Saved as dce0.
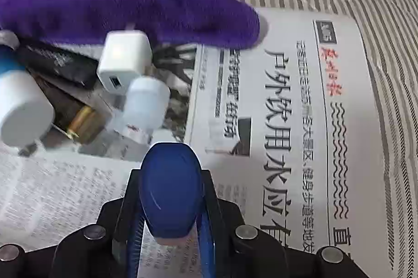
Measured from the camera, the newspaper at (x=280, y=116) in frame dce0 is 14.9 centimeters away.
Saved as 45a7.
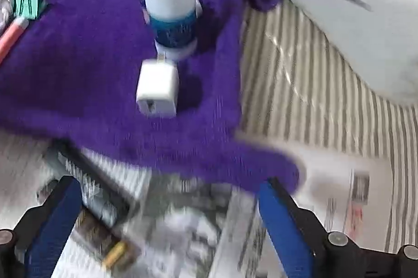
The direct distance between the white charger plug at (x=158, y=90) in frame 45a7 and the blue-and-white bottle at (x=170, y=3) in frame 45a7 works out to 5.9 centimeters.
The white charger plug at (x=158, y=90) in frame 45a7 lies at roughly 18.7 centimeters from the camera.
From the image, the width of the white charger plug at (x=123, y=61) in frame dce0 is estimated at 2.9 centimeters.
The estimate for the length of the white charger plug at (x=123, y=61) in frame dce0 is 4.1 centimeters.
